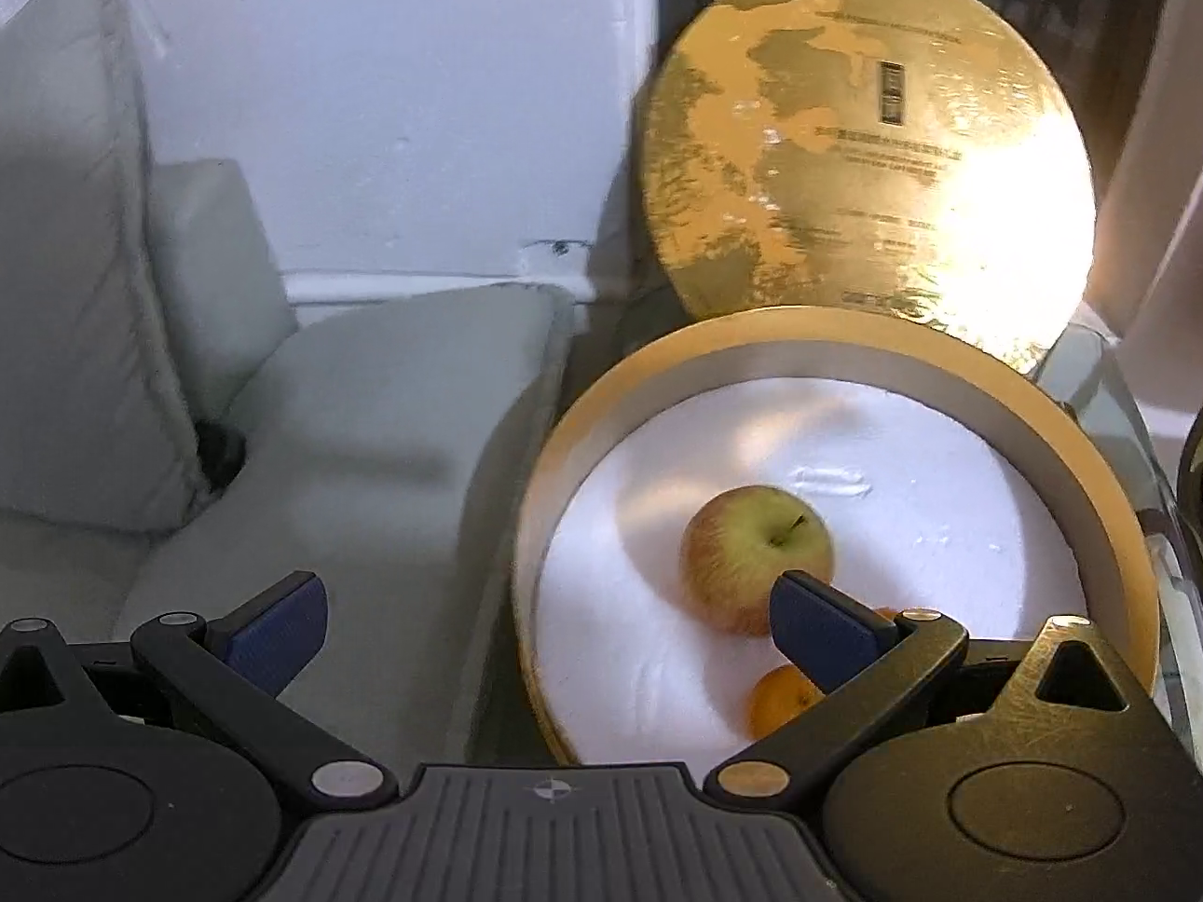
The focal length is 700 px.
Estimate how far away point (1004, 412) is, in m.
0.387
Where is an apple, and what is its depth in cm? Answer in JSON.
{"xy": [755, 556], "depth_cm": 30.7}
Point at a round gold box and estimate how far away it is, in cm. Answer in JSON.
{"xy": [1106, 519], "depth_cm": 31.2}
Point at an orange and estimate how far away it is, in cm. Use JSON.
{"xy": [783, 698], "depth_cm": 28.4}
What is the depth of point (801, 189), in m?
0.445
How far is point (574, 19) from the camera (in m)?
0.420
